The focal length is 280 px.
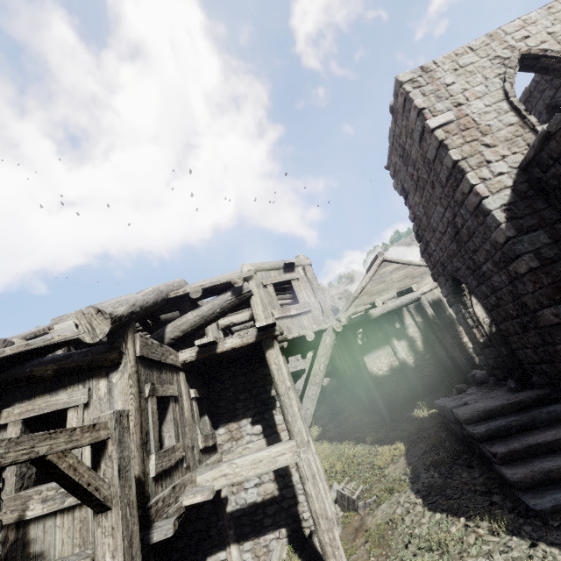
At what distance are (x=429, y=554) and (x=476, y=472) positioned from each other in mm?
2897

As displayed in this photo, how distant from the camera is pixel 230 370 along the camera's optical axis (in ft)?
29.9

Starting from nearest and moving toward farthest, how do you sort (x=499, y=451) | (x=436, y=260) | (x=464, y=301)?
(x=499, y=451) < (x=464, y=301) < (x=436, y=260)

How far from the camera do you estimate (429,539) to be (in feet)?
18.8

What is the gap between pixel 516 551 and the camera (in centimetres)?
466

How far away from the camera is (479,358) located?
11016mm

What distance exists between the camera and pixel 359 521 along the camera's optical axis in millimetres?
7457

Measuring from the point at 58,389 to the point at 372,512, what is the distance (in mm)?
8150

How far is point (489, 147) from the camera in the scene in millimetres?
7418

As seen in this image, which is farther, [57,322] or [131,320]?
[57,322]

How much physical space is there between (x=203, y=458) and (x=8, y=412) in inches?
164

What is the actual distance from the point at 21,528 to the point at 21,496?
39 centimetres

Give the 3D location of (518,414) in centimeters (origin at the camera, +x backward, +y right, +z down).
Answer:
(-707, 600, 337)

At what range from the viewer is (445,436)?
984 cm

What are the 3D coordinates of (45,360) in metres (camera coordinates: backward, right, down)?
(-4.70, -3.95, 1.34)

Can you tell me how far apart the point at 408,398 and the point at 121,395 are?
51.3 feet

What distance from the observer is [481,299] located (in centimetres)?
906

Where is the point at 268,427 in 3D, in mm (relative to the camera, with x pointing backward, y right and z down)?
(-8422, -355, 4408)

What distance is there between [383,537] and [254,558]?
11.1 feet

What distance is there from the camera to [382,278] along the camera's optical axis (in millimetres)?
18594

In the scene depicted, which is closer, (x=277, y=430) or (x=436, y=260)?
(x=277, y=430)

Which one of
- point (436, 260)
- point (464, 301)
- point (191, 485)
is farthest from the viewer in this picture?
point (436, 260)

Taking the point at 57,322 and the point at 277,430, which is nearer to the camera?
the point at 277,430
